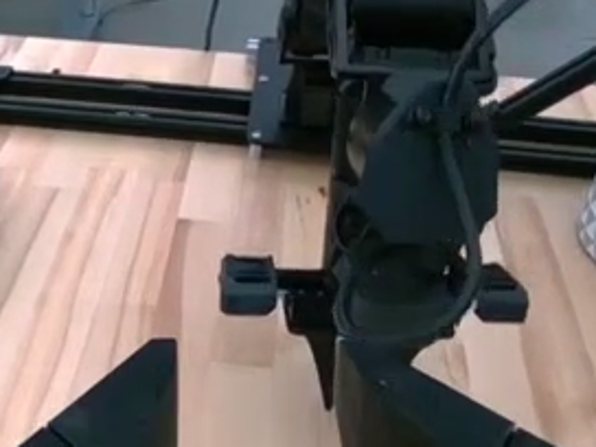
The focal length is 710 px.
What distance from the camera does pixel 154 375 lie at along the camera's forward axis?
0.088m

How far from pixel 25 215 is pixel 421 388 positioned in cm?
56.5

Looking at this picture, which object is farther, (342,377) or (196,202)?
(196,202)

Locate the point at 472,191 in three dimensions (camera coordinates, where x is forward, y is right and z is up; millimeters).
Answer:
(330, 76, 14)

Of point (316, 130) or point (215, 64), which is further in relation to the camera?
point (215, 64)

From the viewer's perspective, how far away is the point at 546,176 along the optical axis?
2.370ft

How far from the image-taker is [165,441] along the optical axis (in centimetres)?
8.6

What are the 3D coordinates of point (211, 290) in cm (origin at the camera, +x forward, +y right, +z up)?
(55.4, -6.9, -5.3)

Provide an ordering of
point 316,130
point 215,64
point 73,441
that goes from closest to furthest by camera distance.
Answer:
point 73,441
point 316,130
point 215,64

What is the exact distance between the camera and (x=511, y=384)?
52.3 cm

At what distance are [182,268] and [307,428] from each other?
0.563 ft

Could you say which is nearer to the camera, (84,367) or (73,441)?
(73,441)

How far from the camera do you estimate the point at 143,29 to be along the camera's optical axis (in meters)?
2.686

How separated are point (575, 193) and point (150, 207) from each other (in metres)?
0.396

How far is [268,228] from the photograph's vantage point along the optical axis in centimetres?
61.7

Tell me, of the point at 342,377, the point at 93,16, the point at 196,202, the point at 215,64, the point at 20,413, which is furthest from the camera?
the point at 93,16

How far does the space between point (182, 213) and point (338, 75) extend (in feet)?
0.938

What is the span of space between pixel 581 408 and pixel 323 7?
372 mm

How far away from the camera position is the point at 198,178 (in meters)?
0.660

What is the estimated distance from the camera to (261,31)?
278.2 cm

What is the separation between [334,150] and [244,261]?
0.286 feet

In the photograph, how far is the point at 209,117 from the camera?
715 millimetres

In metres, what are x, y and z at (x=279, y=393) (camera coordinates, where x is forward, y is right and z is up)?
(0.490, -0.014, -0.118)
